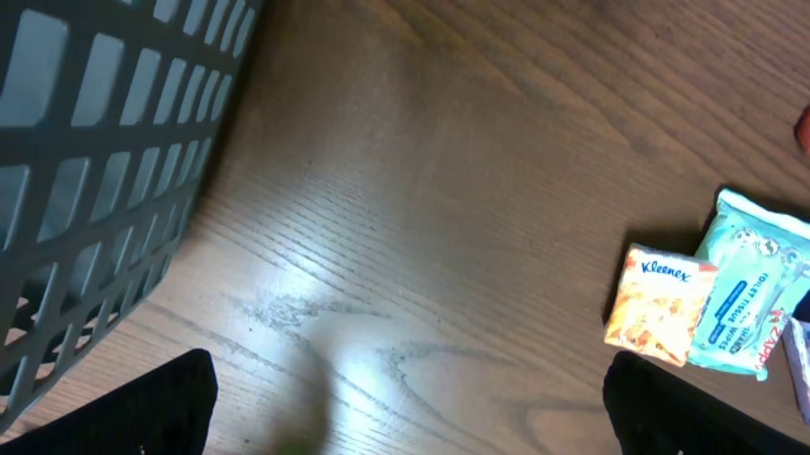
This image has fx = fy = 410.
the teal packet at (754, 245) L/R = Right
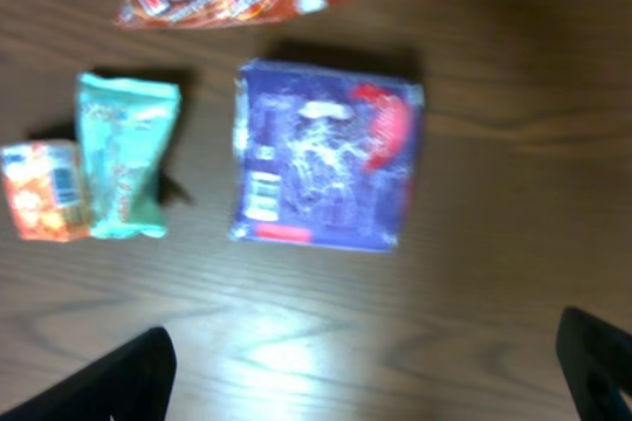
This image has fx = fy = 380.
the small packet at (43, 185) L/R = Left
